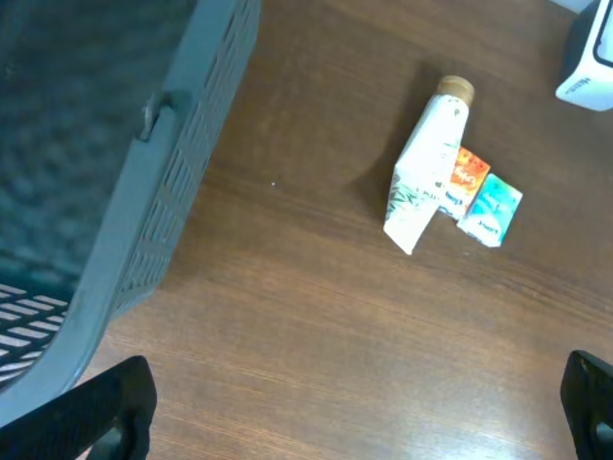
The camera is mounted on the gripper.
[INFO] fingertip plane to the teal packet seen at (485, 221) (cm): 37.3
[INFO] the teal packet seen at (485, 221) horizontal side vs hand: right
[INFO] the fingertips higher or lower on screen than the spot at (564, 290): lower
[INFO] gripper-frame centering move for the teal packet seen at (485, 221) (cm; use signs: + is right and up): [14.5, -13.3]
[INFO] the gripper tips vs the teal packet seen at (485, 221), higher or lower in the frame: lower
